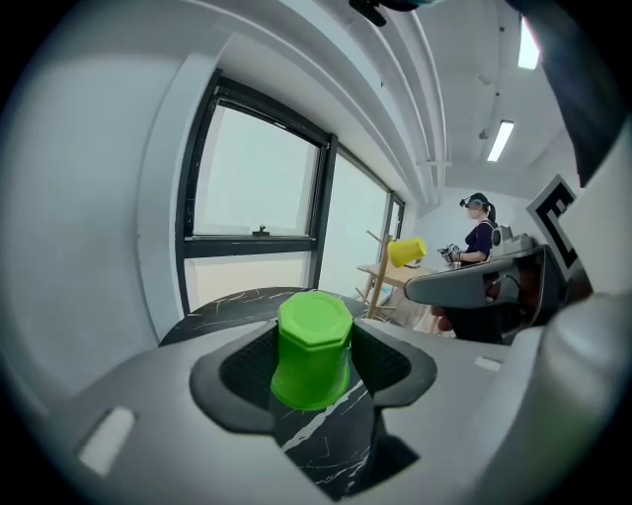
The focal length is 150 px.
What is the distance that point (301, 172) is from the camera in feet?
3.35

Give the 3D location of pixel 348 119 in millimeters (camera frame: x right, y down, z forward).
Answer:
(220, -884, 808)

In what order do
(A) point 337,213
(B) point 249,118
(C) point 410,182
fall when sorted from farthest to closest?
(C) point 410,182 > (A) point 337,213 > (B) point 249,118

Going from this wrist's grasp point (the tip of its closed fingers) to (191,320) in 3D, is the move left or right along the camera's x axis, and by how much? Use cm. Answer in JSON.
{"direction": "left", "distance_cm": 41.8}

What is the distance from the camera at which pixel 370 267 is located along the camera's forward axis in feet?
4.13

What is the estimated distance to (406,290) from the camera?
14.3cm

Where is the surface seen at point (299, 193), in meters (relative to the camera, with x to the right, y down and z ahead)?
(-0.117, -0.415, 1.058)

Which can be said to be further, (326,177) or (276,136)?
(326,177)

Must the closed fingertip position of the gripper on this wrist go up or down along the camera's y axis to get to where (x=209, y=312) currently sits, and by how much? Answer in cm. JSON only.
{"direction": "down", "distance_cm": 17.0}

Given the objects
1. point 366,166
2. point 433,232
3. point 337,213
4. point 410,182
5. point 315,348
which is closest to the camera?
point 315,348

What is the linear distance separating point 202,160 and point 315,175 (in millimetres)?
768

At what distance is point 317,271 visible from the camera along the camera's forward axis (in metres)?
1.21

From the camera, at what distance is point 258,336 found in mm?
80

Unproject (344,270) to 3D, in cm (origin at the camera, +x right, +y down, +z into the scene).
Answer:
(33.3, 24.5, 170.9)

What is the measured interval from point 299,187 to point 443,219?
3.96 m

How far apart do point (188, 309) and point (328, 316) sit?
0.82 meters

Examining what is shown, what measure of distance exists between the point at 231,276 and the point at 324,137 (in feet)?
3.89

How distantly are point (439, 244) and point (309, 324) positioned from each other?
173.57 inches

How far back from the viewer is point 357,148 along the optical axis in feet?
3.91

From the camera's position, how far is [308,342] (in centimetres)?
8.2

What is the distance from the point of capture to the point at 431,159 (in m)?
1.35

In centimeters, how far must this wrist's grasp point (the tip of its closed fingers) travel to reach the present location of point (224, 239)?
76.2

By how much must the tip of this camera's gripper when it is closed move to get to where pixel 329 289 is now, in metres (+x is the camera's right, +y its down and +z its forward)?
(0.140, 0.376, 1.463)

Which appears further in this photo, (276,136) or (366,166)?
(366,166)

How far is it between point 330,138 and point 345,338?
1320 mm

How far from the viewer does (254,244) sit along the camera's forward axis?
821 mm

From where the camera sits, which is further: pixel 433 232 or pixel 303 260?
pixel 433 232
